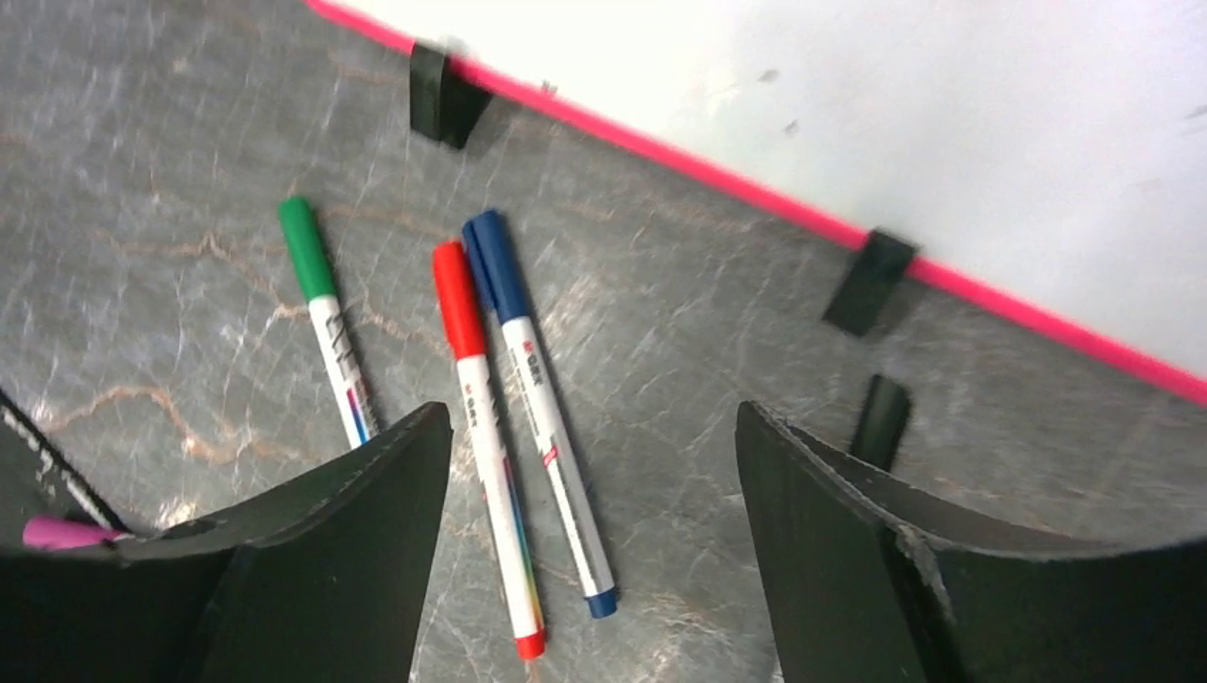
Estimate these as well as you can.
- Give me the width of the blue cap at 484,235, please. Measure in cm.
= 1.6
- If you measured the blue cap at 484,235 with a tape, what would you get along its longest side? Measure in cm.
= 3.8
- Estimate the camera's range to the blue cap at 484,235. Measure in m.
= 0.210
